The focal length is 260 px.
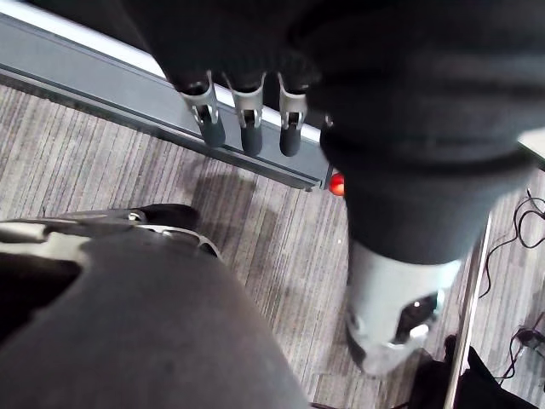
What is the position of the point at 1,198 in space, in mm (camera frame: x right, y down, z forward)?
(-511, -24, 467)

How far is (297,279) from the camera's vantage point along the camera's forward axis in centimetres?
63.5

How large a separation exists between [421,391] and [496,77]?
925 millimetres

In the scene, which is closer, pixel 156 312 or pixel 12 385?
pixel 12 385

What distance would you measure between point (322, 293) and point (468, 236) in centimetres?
62.5

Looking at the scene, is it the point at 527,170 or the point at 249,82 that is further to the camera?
the point at 249,82

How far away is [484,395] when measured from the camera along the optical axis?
1.991 ft

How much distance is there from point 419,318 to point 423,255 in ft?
0.086

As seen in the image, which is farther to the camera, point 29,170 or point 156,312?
point 29,170

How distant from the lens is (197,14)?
0.064 m

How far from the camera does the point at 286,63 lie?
0.075m

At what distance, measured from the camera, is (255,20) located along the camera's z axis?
2.42 inches

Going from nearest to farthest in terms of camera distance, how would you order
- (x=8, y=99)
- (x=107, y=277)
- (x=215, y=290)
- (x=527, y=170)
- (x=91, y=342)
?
(x=527, y=170)
(x=91, y=342)
(x=107, y=277)
(x=215, y=290)
(x=8, y=99)

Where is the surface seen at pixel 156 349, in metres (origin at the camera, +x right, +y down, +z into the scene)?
(-0.038, 0.042, 0.079)

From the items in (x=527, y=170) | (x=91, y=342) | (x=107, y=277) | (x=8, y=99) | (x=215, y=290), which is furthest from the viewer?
(x=8, y=99)

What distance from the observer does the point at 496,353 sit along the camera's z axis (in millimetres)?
833

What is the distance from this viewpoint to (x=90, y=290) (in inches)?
3.77

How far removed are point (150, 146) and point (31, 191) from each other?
0.742ft

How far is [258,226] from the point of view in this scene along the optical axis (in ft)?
1.994

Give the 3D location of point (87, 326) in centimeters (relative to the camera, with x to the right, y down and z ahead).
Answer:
(-6.0, 3.6, 8.1)

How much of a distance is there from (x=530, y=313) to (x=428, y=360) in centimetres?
45.6

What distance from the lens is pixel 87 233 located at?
5.05 inches

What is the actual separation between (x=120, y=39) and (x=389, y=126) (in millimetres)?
497
